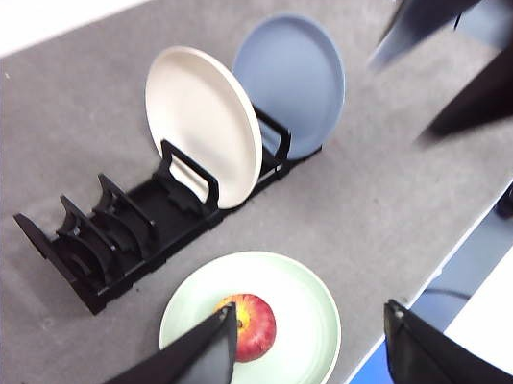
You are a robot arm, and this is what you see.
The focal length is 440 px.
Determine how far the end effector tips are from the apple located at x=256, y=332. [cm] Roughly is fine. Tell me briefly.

About 34 centimeters.

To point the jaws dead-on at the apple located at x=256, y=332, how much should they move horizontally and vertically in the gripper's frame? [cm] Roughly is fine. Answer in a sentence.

The gripper should go 6 centimeters to the left and 19 centimeters down.

